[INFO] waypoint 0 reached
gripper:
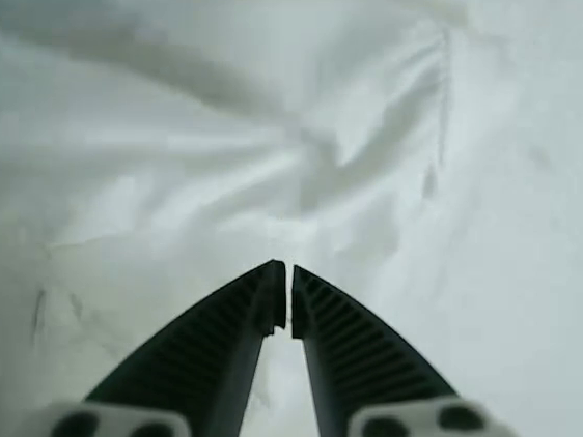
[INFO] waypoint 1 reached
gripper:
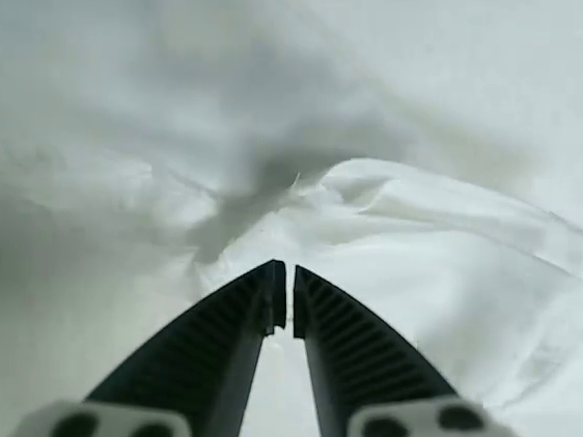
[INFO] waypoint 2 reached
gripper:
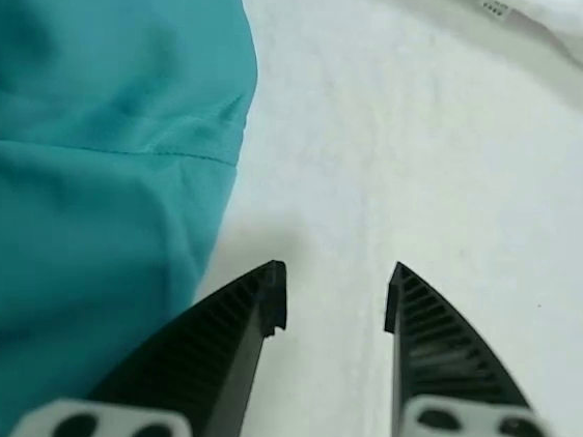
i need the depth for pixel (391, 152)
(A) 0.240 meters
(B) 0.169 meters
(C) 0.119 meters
(B)
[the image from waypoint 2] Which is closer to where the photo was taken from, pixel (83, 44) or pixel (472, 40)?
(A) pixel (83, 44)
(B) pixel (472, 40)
(A)
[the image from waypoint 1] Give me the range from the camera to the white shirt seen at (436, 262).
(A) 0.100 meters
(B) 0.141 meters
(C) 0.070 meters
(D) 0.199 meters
(D)
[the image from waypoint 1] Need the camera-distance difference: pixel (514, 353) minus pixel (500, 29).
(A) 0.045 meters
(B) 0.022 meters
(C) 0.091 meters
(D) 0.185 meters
(A)
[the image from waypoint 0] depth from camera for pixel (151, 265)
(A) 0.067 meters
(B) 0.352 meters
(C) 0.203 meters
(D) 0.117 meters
(C)
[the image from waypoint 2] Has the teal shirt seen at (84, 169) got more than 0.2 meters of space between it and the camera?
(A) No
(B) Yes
(A)
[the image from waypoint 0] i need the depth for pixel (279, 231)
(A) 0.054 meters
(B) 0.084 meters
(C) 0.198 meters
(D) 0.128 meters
(C)
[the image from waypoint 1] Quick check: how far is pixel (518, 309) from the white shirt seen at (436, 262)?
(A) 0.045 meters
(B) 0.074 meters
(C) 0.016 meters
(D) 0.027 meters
(A)
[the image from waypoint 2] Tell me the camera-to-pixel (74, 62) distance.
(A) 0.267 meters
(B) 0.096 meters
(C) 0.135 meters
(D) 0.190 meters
(C)
